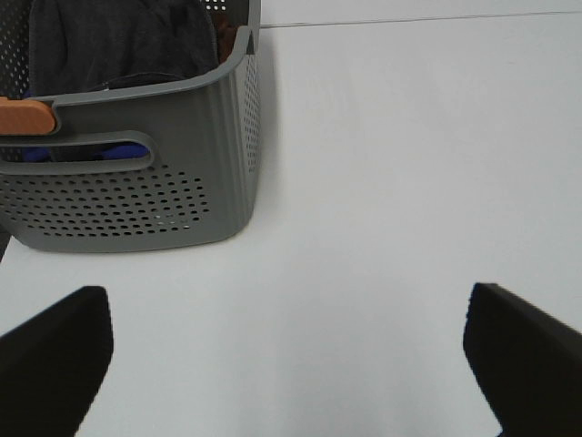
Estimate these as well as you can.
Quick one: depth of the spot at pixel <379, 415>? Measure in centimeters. Its depth is about 33.6 centimeters.
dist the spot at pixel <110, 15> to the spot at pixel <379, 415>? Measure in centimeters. Best guess: 46.8 centimeters.
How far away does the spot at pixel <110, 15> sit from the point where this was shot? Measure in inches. Somewhere near 19.2 inches.
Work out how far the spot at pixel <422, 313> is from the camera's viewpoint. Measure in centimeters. About 38.8 centimeters.
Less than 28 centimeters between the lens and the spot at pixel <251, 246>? no
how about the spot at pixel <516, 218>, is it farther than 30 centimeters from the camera yes
